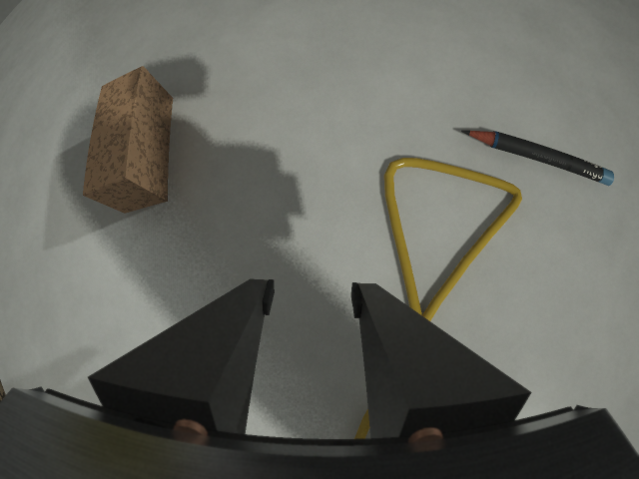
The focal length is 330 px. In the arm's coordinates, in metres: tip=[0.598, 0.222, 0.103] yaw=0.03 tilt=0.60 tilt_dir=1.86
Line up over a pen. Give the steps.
Pen: at (543, 155)
Where the gripper would land if it went straight down: (333, 294)
Error right in the picture ≈ 0.130 m
Error up in the picture ≈ 0.082 m
Picture right, in the arm's axes = (cos(yaw), sin(yaw)) = (cos(0.03), sin(0.03)) = (1.000, 0.030)
Picture up, in the arm's axes = (-sin(yaw), cos(yaw)) = (-0.030, 1.000)
Move = error right · picture right + error up · picture up = 0.130 · (1.000, 0.030) + 0.082 · (-0.030, 1.000) = (0.128, 0.086) m
New position = tip + move = (0.598, 0.222) + (0.128, 0.086) = (0.726, 0.308) m
Distance to move = √(0.128² + 0.086²) = 0.154 m
Already lined up (within 0.02 m)? 0.154 ≥ 0.02, so no
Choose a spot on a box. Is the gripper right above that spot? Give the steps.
Box: at (130, 144)
Where the gripper would land if it went straight down: (333, 294)
Error right in the picture ≈ -0.118 m
Error up in the picture ≈ 0.079 m
Picture right, in the arm's axes = (cos(yaw), sin(yaw)) = (cos(0.03), sin(0.03)) = (1.000, 0.030)
Picture up, in the arm's axes = (-sin(yaw), cos(yaw)) = (-0.030, 1.000)
Move = error right · picture right + error up · picture up = -0.118 · (1.000, 0.030) + 0.079 · (-0.030, 1.000) = (-0.120, 0.075) m
New position = tip + move = (0.598, 0.222) + (-0.120, 0.075) = (0.478, 0.297) m
Distance to move = √((-0.120)² + 0.075²) = 0.142 m
Lined up (within 0.02 m)? 0.142 ≥ 0.02, so no
